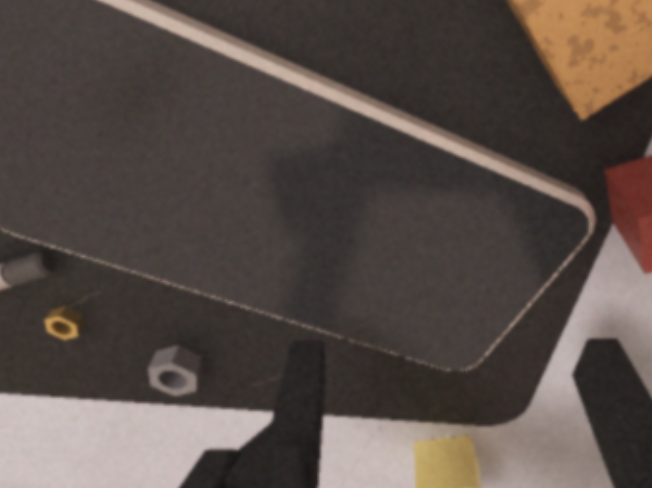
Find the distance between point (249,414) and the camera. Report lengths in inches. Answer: Its depth is about 8.4 in.
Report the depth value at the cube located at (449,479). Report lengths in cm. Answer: The depth is 19.6 cm.
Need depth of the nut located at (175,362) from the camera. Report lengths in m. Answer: It's roughly 0.182 m from the lens.
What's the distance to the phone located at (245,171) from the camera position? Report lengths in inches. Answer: Depth: 5.3 in.
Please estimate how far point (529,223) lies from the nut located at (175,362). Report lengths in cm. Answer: I get 12.5 cm.
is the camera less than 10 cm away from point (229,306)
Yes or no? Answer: no
